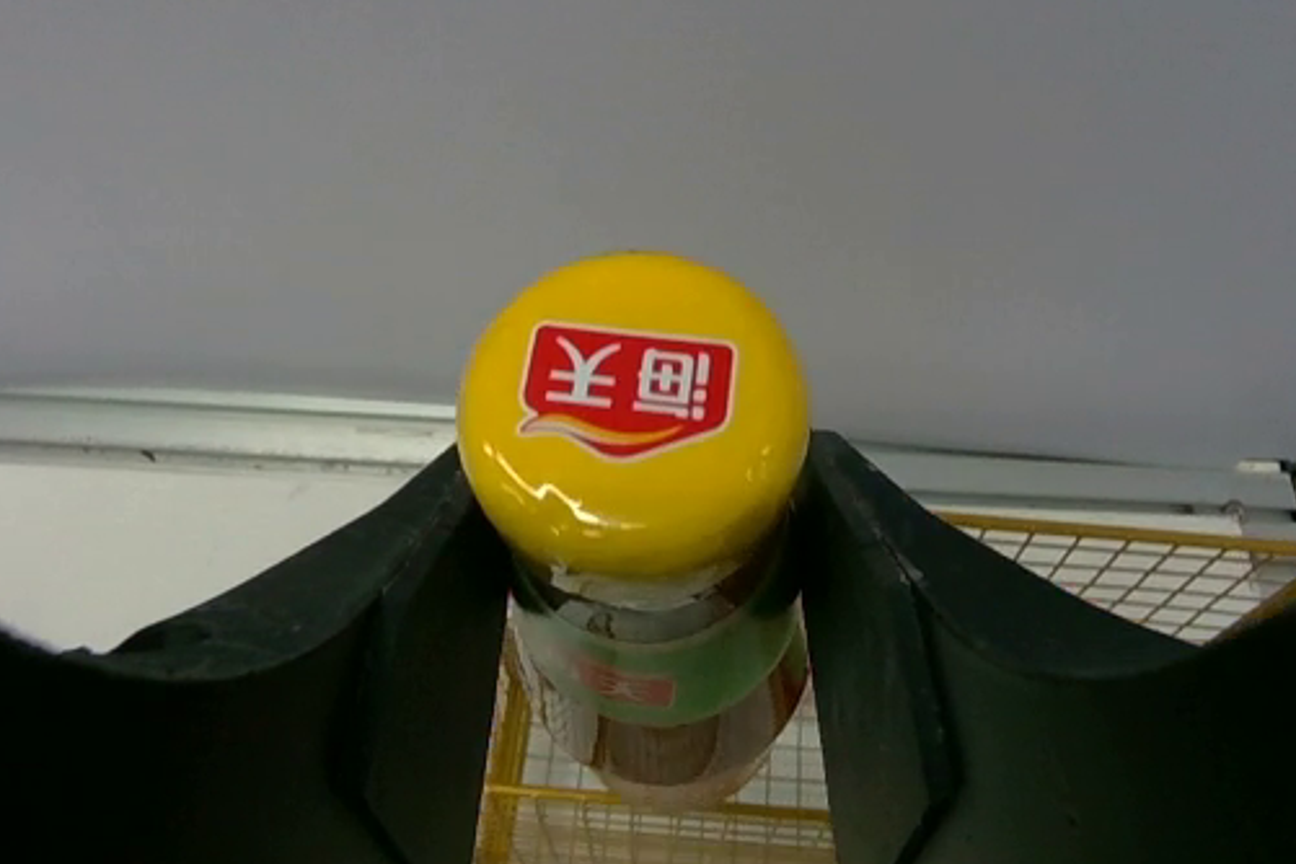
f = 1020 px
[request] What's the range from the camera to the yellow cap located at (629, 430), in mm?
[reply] 96 mm from the camera.
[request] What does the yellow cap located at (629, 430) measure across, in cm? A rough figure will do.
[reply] Just about 3 cm.
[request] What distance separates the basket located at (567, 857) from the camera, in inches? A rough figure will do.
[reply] 17 in from the camera.
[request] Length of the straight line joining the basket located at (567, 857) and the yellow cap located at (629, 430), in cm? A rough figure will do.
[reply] Best guess: 39 cm.
